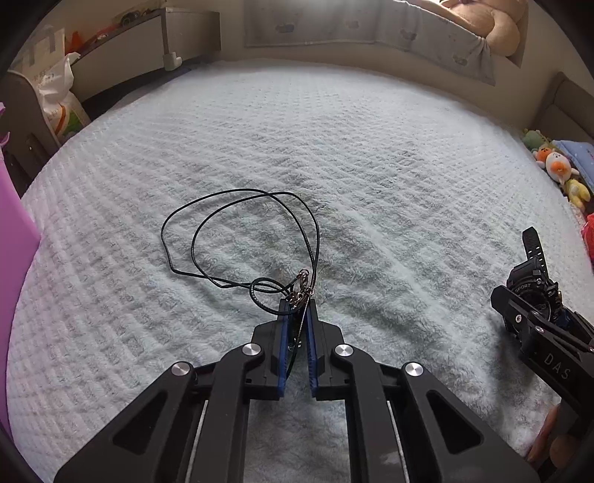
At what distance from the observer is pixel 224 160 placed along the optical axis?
0.202 m

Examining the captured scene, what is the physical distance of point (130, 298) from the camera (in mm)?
117

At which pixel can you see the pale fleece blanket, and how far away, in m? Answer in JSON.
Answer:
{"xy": [334, 149], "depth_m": 0.223}

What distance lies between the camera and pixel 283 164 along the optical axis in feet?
0.647

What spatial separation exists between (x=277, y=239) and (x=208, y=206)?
6.4 cm

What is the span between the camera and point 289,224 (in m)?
0.155

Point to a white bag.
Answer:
(59, 100)

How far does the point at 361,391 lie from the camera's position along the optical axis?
0.179ft

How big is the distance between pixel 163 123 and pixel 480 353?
18.08 inches

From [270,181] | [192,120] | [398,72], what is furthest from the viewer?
[398,72]

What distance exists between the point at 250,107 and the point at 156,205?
0.233m

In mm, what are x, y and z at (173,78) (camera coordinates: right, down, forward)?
(-403, -555, 501)

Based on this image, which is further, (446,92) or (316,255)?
(446,92)

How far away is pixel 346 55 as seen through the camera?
0.647 metres

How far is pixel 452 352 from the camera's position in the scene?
104mm

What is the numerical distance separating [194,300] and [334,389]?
9.5 cm

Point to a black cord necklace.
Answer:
[238, 238]

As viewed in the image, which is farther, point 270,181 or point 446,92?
point 446,92

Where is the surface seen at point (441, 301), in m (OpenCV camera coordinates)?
(0.096, 0.035, 0.127)

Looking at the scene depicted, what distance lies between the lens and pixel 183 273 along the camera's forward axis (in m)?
0.132
